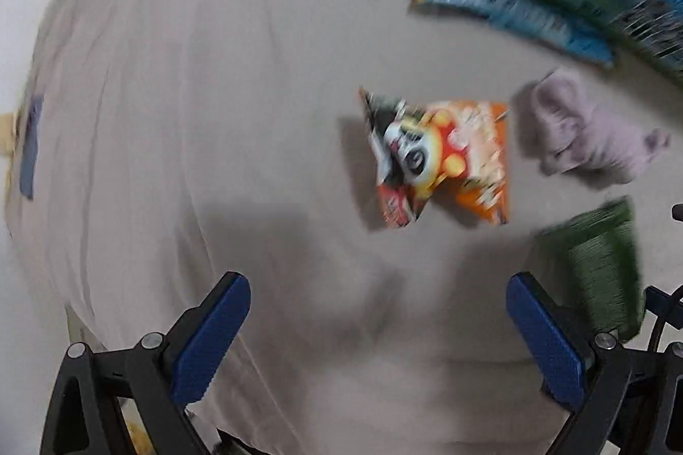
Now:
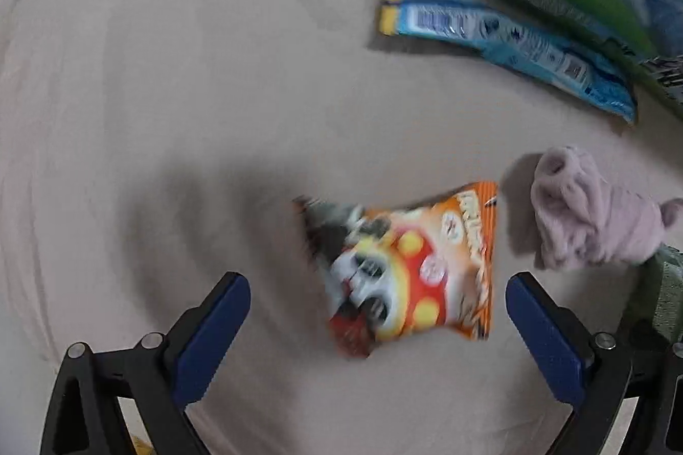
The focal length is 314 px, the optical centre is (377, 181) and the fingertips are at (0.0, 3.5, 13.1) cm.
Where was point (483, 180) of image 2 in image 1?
[495, 99]
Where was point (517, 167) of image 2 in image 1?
[521, 91]
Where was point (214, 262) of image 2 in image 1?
[285, 161]
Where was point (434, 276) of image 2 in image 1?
[460, 142]
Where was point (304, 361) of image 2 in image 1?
[350, 240]
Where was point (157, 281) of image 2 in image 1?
[220, 202]
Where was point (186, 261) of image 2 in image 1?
[258, 164]
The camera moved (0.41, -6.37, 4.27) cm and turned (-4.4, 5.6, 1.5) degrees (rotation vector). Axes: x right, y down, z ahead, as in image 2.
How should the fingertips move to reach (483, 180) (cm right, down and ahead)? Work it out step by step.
In image 1: (495, 99)
Lens distortion: small
With the camera's turn undone = (495, 99) rotated by (4.4, -5.6, -1.5) degrees = (461, 73)
Shift in y = 73 - 180 = -107 px
Pixels from centre = 73 - 181 = -108 px
Depth = (focal length * move down - pixels from centre * move ahead) / shift = (314 * (-6.37) - (-108) * 4.27) / (-107) = (-2000.18 - (-461.16)) / (-107) = -1539.02 / (-107) = 14.4 cm
Right of the camera: about 5.1 cm
Down from the camera: about -0.1 cm
From the fingertips = (right, down, depth) - fingertips = (5.1, -0.1, 14.4) - (0.0, 3.5, 13.1) = (5.1, -3.6, 1.3) cm
Between the fingers? no
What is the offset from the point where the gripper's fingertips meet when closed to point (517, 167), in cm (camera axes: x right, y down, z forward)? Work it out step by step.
In image 1: (521, 91)
Lens distortion: too large to triangulate
Depth: about 13.6 cm
Right of the camera: about 6.5 cm
Down from the camera: about -0.6 cm
From the fingertips = (right, down, depth) - fingertips = (6.5, -0.6, 13.6) - (0.0, 3.5, 13.1) = (6.5, -4.1, 0.5) cm
Between the fingers? no
